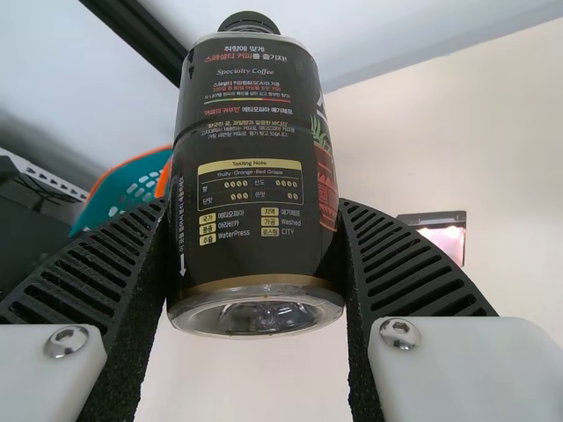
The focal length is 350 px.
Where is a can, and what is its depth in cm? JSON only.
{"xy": [252, 204], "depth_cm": 9.7}
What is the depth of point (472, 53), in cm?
36.4
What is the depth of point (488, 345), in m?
0.06
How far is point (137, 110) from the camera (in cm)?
73.5
